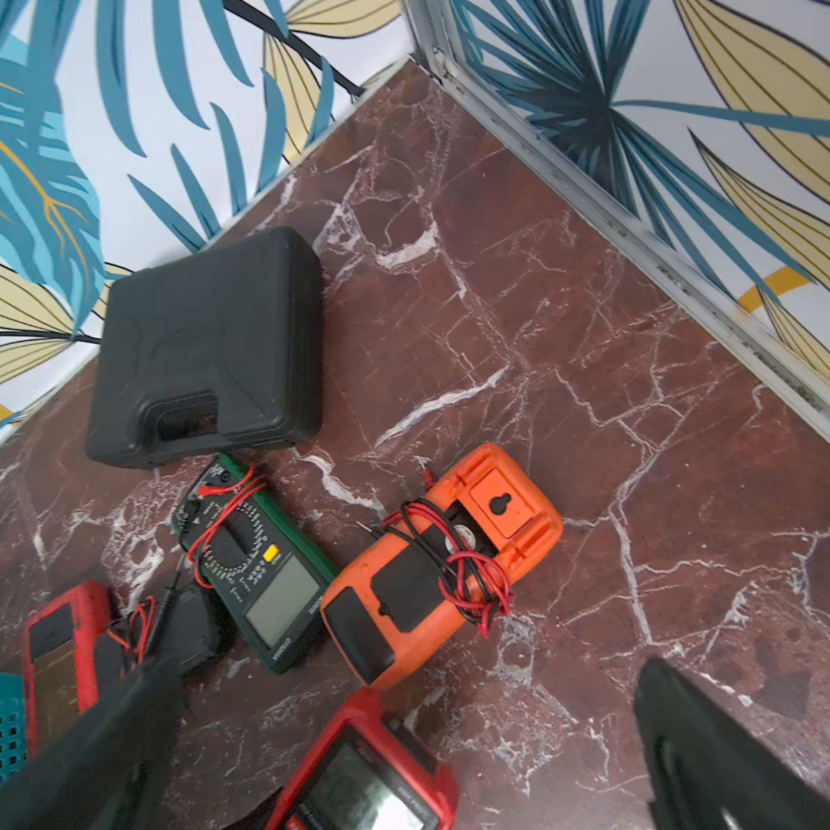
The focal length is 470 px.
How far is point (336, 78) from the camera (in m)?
0.534
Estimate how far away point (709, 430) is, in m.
0.328
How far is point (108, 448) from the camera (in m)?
0.444
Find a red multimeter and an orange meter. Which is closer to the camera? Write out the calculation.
Red multimeter: at (371, 787), depth: about 25.6 cm
Orange meter: at (399, 601), depth: about 32.0 cm
Depths: 25.6 < 32.0
Closer: red multimeter
